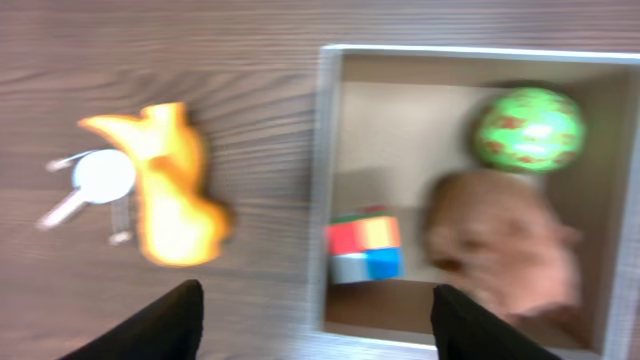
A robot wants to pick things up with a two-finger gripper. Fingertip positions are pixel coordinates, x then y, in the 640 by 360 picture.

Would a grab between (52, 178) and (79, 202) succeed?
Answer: No

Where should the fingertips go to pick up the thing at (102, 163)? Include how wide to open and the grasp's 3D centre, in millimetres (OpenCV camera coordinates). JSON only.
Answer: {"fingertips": [[76, 150], [136, 209]], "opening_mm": 86, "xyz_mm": [-217, -2, 325]}

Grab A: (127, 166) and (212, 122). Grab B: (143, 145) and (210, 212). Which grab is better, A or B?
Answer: A

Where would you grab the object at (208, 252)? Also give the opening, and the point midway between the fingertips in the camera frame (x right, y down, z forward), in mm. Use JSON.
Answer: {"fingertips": [[141, 196], [210, 152]], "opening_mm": 76, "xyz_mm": [-127, -6, 281]}

